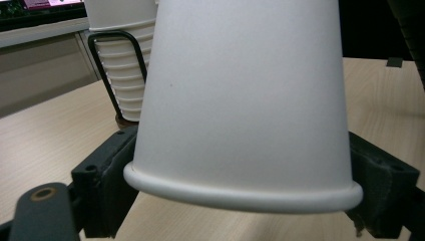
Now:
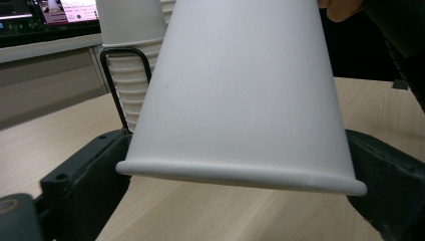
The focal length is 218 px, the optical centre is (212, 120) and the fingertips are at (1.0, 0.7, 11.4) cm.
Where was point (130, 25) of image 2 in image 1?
[118, 6]
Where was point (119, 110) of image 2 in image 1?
[112, 98]
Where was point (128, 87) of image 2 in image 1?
[120, 73]
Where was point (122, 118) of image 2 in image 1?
[115, 106]
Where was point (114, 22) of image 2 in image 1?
[101, 3]
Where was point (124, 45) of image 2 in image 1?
[113, 28]
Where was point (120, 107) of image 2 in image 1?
[113, 94]
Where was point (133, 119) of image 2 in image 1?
[127, 107]
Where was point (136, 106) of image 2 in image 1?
[129, 93]
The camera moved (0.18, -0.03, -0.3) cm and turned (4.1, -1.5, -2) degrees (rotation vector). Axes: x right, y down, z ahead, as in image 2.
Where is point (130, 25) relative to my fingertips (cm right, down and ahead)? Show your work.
In image 1: (118, 6)
Lens distortion: small
With the camera's turn undone = (118, 6) rotated by (-4.1, 1.5, 2) degrees = (131, 23)
Parallax in y = 23 − 25 = -2 px, too small to triangulate
Estimated depth ≈ 24.3 cm
Right of the camera = (x − centre x) × depth ÷ focal length = (130 − 212) × 24.3 ÷ 218 = -9.1 cm
Down from the camera = (y − centre y) × depth ÷ focal length = (25 − 120) × 24.3 ÷ 218 = -10.6 cm
From the fingertips = (right, down, depth) − fingertips = (-9.1, -10.6, 24.3) − (1.0, 0.7, 11.4) = (-10.1, -11.3, 12.9) cm
If I closed now, would that point be between the fingertips? no
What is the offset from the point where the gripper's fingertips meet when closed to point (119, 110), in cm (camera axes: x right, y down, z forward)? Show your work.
In image 1: (112, 98)
Lens distortion: small
With the camera's turn undone = (112, 98) rotated by (-4.1, 1.5, 2) degrees = (120, 111)
Parallax in x = 120 − 119 = 1 px, too small to triangulate
Estimated depth ≈ 30.5 cm
Right of the camera = (x − centre x) × depth ÷ focal length = (119 − 212) × 30.5 ÷ 218 = -13.0 cm
Down from the camera = (y − centre y) × depth ÷ focal length = (110 − 120) × 30.5 ÷ 218 = -1.4 cm
From the fingertips = (right, down, depth) − fingertips = (-13.0, -1.4, 30.5) − (1.0, 0.7, 11.4) = (-14.0, -2.1, 19.1) cm
If I closed now, would that point be between the fingertips? no
